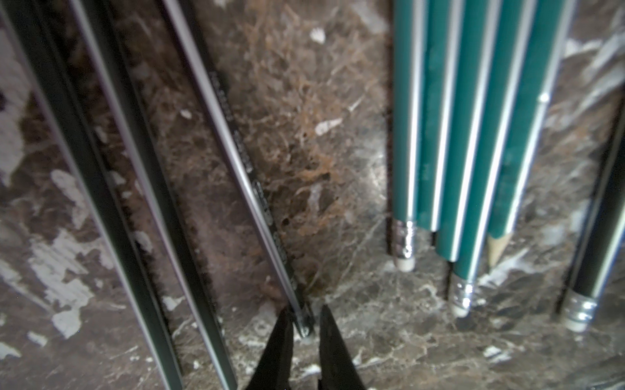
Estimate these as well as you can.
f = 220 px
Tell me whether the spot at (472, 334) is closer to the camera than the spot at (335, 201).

No.

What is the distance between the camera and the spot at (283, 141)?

Its depth is about 64 mm.

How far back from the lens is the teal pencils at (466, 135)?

57 mm.

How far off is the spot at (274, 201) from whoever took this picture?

The spot at (274, 201) sits about 72 mm away.

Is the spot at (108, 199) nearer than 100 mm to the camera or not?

Yes.

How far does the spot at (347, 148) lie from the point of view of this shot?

64 mm, roughly.

